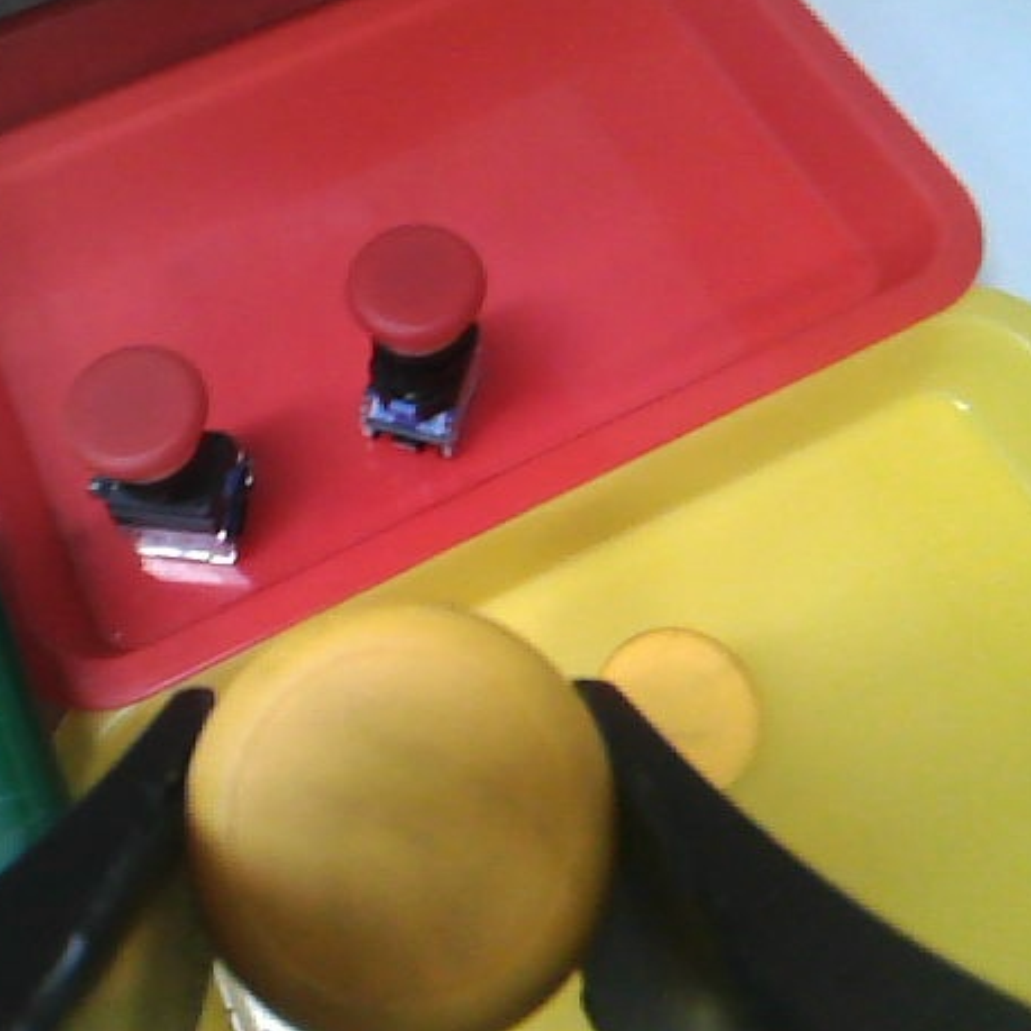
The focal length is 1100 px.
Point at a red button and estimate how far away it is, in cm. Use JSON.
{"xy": [135, 409], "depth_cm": 28.7}
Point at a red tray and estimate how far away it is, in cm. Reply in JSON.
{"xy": [160, 158], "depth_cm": 41.7}
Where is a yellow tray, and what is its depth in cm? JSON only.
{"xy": [888, 533], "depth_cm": 34.4}
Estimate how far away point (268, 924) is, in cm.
8.6
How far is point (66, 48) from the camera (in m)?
0.403
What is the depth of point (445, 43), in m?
0.433
